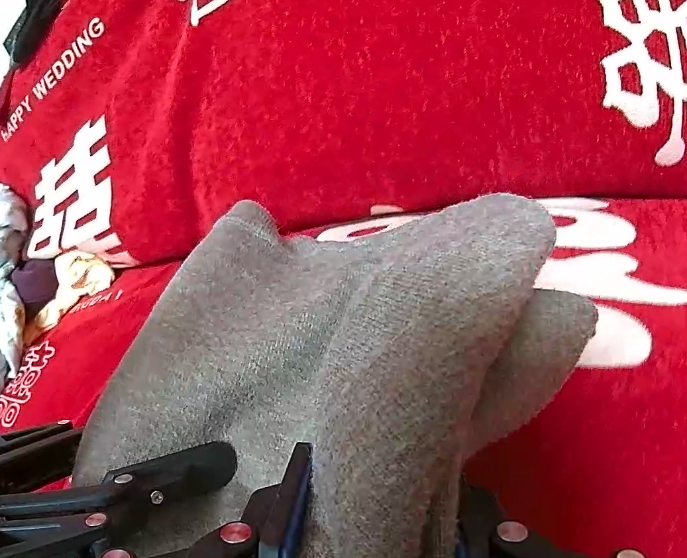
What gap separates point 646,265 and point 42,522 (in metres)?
0.374

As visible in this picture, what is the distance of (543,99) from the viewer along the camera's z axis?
0.951 feet

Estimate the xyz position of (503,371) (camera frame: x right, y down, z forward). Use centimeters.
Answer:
(4.4, 2.4, 10.3)

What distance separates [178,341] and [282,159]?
290 mm

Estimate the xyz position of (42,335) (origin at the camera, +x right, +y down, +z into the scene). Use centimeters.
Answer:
(-60.2, 8.0, 64.5)

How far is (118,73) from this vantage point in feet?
1.637

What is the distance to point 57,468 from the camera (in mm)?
138

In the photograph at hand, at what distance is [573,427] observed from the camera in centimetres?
17.8

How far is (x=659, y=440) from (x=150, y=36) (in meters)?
0.663

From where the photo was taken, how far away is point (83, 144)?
0.575 meters

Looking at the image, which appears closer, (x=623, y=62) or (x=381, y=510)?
(x=381, y=510)

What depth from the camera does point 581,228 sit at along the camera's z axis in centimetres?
30.8

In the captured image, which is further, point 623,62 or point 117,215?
point 117,215

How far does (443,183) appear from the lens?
0.386 m

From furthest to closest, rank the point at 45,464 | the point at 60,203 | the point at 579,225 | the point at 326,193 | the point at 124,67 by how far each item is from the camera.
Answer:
1. the point at 60,203
2. the point at 124,67
3. the point at 326,193
4. the point at 579,225
5. the point at 45,464

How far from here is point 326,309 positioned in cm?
17.3

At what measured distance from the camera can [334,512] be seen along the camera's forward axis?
8.5 cm

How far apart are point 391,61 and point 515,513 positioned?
0.352 meters

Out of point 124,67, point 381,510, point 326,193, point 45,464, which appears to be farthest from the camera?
point 124,67

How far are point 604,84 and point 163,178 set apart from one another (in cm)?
51.0

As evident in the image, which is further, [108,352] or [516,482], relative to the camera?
[108,352]

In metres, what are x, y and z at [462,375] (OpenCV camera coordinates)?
(0.030, 0.024, 0.099)

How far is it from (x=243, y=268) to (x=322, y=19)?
271 mm
